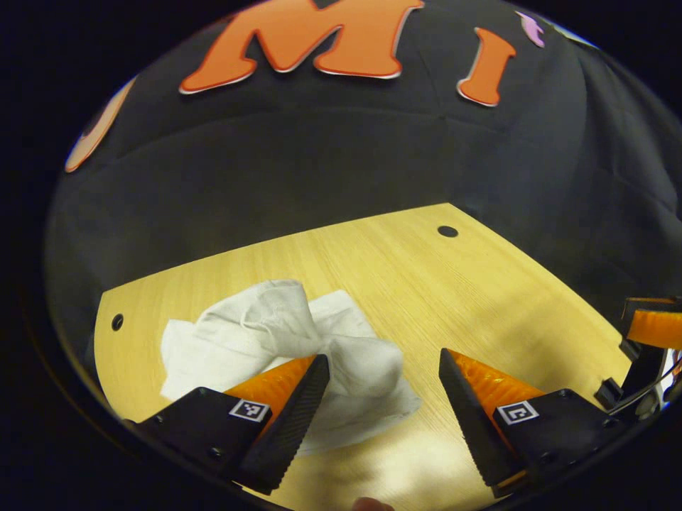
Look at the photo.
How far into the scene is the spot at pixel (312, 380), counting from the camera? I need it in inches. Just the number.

4.3

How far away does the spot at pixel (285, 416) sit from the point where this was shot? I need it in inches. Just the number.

2.8

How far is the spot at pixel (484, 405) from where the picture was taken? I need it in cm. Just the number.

6.1

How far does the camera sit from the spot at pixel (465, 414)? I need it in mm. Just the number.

67

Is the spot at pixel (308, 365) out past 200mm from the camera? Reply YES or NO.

NO

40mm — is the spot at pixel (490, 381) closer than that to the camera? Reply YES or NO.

NO

